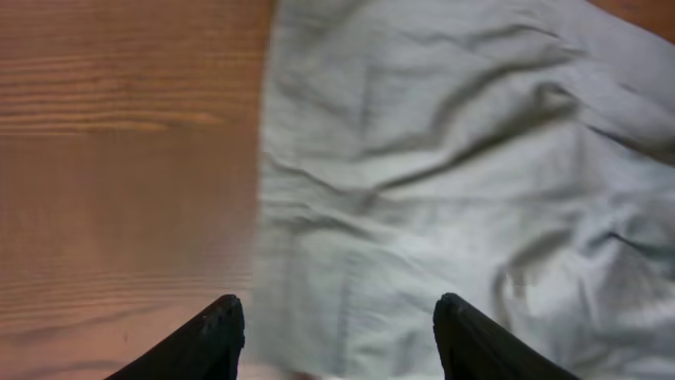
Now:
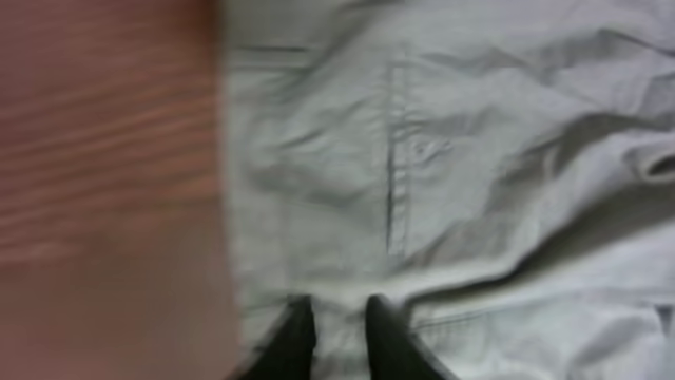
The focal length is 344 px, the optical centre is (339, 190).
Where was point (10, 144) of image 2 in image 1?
[221, 50]
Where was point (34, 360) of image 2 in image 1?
[182, 180]
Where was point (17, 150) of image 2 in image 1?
[224, 54]
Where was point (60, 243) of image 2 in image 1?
[225, 111]
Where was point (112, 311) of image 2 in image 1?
[237, 162]
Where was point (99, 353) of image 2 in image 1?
[220, 187]
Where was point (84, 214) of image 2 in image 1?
[244, 99]
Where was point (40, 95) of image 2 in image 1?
[247, 30]
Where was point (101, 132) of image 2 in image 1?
[270, 56]
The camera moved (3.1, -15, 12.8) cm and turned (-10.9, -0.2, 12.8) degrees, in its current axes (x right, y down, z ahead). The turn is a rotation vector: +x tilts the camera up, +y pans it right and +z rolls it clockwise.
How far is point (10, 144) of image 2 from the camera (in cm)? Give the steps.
Match in image 1: (221, 50)
Lens distortion: small
Corrected for the turn = (221, 50) rotated by (10.9, 0.2, -12.8) degrees = (173, 1)
Disparity in x = 173 − 10 = 163 px
Pixels from centre = 173 − 339 = -166 px
Depth = (focal length × move right − pixels from centre × move ahead) ÷ disparity = (344 × 3.1 − (-166) × 12.8) ÷ 163 = (1066.4 − (-2124.8)) ÷ 163 = 3191.2 ÷ 163 = 19.6 cm
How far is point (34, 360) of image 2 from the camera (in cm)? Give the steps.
Match in image 1: (182, 180)
Lens distortion: small
Corrected for the turn = (182, 180) rotated by (10.9, 0.2, -12.8) degrees = (176, 150)
Disparity in y = 150 − 360 = -210 px
Pixels from centre = 150 − 190 = -40 px
Depth = (focal length × move down − pixels from centre × move ahead) ÷ disparity = (344 × (-15) − (-40) × 12.8) ÷ (-210) = (-5160 − (-512)) ÷ (-210) = -4648 ÷ (-210) = 22.1 cm
